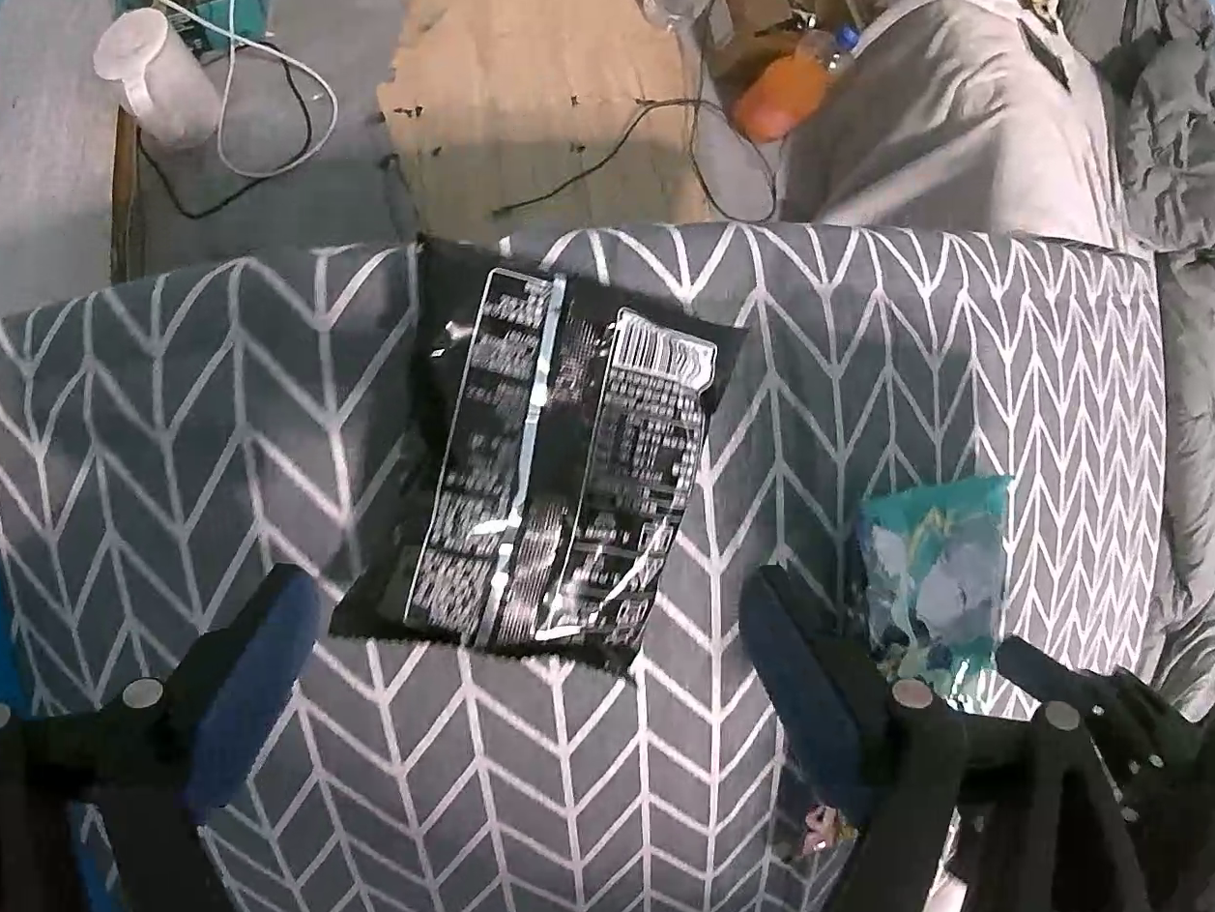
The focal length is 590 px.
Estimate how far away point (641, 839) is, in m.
0.179
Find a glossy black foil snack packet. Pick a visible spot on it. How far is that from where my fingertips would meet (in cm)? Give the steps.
Where the fingertips would meet: pixel (523, 562), depth ~ 13.1 cm
Glossy black foil snack packet: pixel (564, 396), depth ~ 14.3 cm
Ahead = object depth - fingertip depth = 14.3 - 13.1 = 1.2 cm
Right of the fingertips ~ 1.0 cm
Down from the fingertips ~ -3.8 cm
Total distance = sqrt(ahead**2 + right**2 + down**2) = sqrt(1.2**2 + 1.0**2 + (-3.8)**2) = 4.1 cm
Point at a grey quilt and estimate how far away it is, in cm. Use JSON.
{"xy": [450, 828], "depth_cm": 17.0}
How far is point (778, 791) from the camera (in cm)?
18.7
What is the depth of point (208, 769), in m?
0.062
